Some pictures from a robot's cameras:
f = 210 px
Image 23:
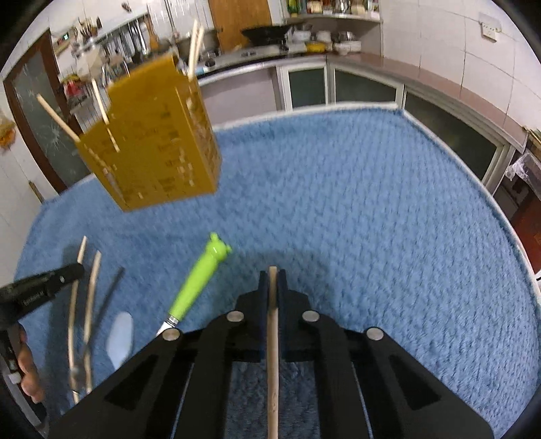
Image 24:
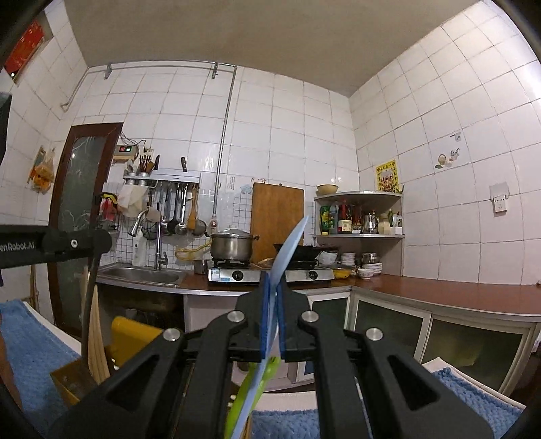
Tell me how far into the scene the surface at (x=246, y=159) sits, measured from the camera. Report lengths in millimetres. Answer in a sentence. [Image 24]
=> The surface at (x=246, y=159) appears at a camera distance of 1604 mm.
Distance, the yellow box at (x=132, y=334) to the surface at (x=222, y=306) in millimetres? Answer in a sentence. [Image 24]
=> A string stretched from the yellow box at (x=132, y=334) to the surface at (x=222, y=306) would measure 861 mm.
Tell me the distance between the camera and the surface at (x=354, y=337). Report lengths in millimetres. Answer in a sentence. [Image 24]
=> Relative to the camera, the surface at (x=354, y=337) sits at a depth of 69 mm.
